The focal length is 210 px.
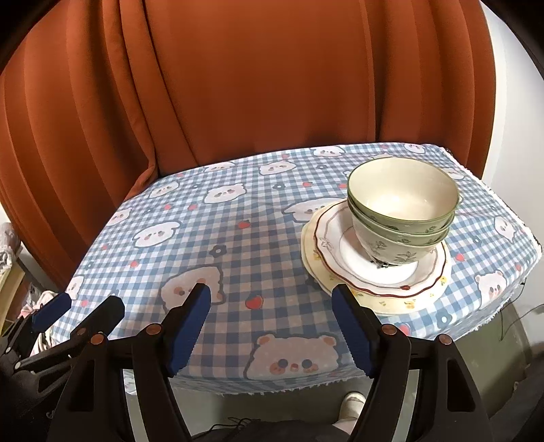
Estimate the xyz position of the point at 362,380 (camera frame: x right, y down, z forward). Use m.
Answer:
(0.410, 0.655, 0.690)

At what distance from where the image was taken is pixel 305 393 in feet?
2.296

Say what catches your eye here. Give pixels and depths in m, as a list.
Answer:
- counter [204, 245]: 0.343 m
- bowls [403, 207]: 0.214 m

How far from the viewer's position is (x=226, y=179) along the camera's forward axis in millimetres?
530

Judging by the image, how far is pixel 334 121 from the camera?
0.562 metres

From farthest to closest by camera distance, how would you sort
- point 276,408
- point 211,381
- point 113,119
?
1. point 276,408
2. point 113,119
3. point 211,381

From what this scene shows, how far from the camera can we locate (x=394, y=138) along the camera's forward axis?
0.590 m

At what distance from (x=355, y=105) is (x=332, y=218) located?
0.474 meters

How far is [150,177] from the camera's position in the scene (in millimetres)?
581

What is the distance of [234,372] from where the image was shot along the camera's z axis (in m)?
0.184

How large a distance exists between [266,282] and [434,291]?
8.22 inches

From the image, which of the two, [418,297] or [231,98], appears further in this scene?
[231,98]

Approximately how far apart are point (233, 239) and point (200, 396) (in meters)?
0.874

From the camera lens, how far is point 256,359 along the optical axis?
0.637 feet

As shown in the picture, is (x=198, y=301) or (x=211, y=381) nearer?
(x=198, y=301)

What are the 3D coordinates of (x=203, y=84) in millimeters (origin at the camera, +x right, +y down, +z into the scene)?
(-185, -410, 451)

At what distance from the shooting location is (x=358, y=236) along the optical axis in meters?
0.209

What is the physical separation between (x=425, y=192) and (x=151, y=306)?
15.60 inches
